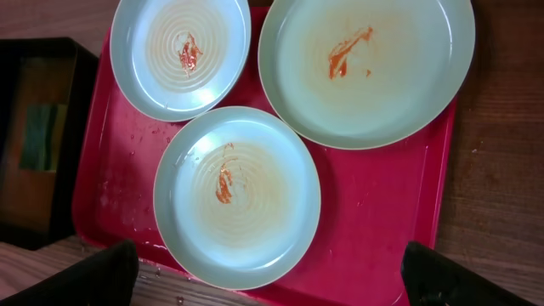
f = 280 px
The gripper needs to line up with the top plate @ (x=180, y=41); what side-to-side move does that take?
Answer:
Should be 107 millimetres left.
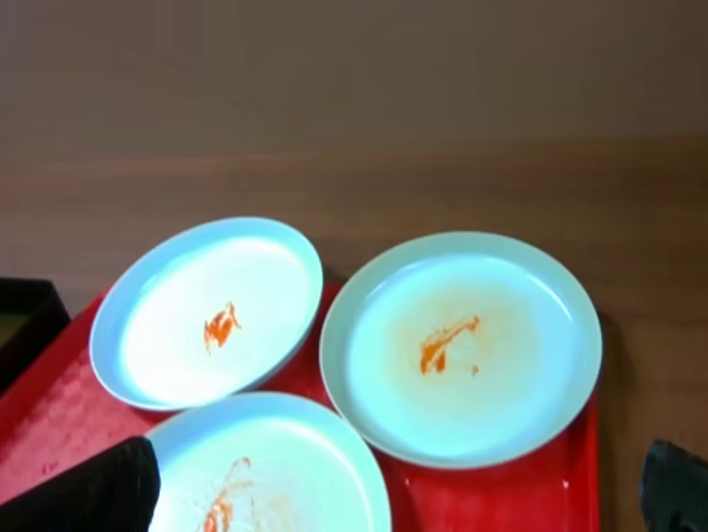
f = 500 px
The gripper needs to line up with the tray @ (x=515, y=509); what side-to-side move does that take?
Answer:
Should be 63 millimetres right.
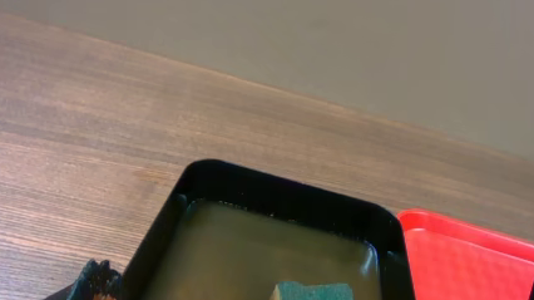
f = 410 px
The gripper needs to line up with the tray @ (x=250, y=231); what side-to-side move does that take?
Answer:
Should be 65 millimetres left.
